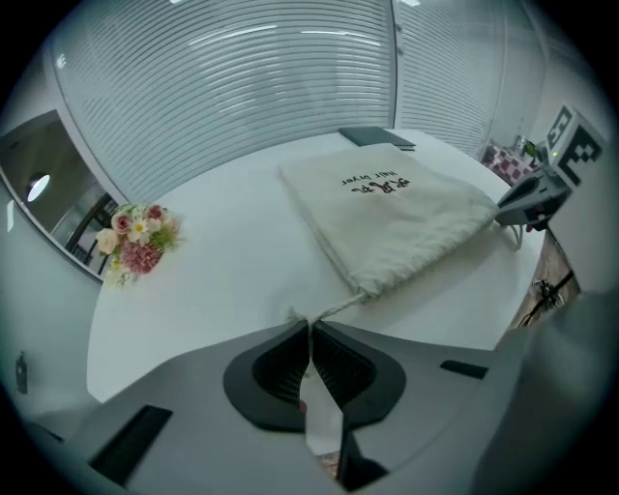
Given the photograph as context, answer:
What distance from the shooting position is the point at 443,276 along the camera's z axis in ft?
0.37

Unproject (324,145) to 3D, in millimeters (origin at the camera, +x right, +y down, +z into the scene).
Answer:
(42, -274, 336)

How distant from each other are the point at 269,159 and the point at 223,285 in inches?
12.85

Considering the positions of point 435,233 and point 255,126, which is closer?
point 435,233

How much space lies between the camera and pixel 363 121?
1.338 feet

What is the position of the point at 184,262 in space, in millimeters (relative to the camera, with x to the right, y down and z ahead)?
(-176, 19, 169)

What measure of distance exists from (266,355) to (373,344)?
5.6 cm

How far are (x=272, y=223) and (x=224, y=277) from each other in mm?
88

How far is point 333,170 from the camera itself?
229 mm

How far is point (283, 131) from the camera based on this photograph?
382 mm

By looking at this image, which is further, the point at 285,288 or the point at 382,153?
the point at 382,153

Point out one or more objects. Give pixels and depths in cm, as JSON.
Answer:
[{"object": "thin white drawstring", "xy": [340, 306], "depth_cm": 12.3}]

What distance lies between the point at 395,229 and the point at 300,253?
0.354 feet

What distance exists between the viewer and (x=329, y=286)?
12.7 centimetres

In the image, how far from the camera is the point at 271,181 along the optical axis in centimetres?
25.3

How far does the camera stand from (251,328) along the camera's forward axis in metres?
0.11

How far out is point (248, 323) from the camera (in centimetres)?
11.7

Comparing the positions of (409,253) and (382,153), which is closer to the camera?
(409,253)
